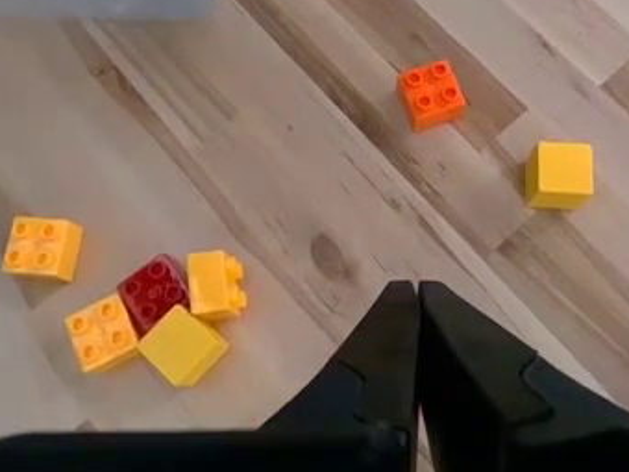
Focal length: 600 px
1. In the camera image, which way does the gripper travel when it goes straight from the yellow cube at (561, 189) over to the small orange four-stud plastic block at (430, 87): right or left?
Left
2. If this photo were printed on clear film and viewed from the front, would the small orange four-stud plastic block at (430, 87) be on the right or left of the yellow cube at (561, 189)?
Left
